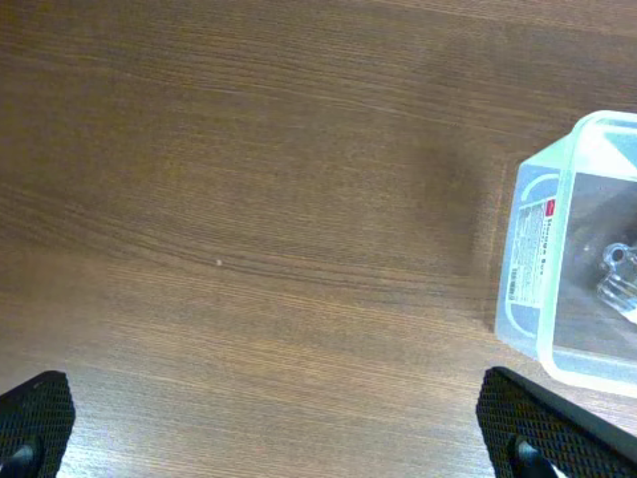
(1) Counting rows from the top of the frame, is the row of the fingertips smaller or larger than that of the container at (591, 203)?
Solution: The row number is larger for the fingertips.
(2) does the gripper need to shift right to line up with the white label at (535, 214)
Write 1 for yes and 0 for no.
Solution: 1
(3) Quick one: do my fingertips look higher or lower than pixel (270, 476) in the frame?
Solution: The fingertips are higher in the frame.
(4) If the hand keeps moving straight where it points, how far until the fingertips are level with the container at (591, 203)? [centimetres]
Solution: Approximately 29 centimetres.
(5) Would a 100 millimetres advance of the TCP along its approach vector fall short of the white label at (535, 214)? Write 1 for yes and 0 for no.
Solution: 1
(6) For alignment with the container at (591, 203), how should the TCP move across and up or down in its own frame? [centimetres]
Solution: The gripper should go 28 centimetres right and 7 centimetres down.
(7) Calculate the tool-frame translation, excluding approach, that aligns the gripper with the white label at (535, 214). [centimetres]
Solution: It's 19 centimetres right and 5 centimetres down.
